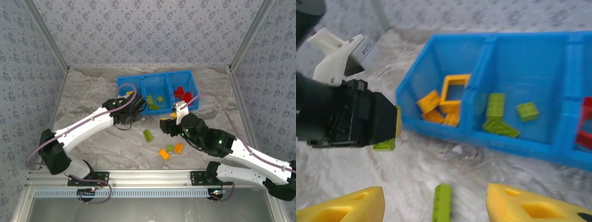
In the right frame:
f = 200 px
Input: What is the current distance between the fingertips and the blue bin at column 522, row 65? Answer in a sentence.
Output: I'd put it at 439mm.
